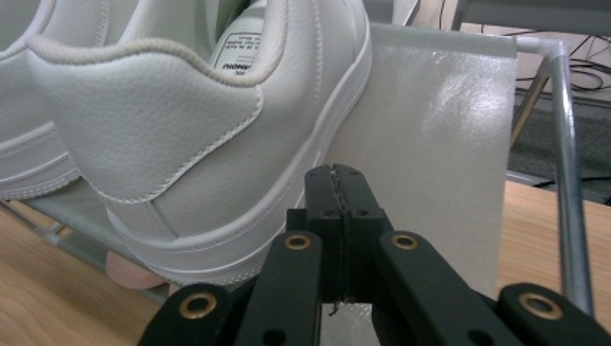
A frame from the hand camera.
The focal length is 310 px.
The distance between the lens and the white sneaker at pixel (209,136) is 10 cm.
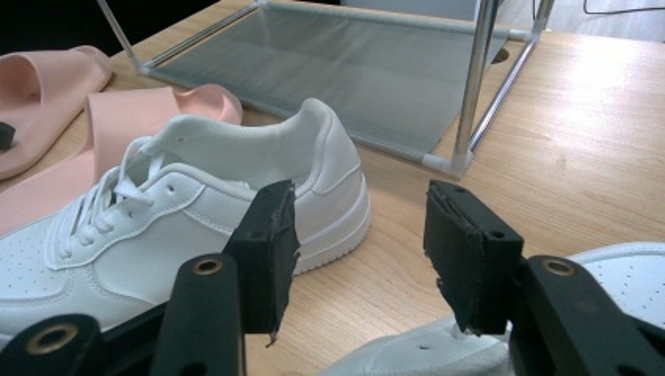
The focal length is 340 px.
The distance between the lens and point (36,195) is 30 cm.
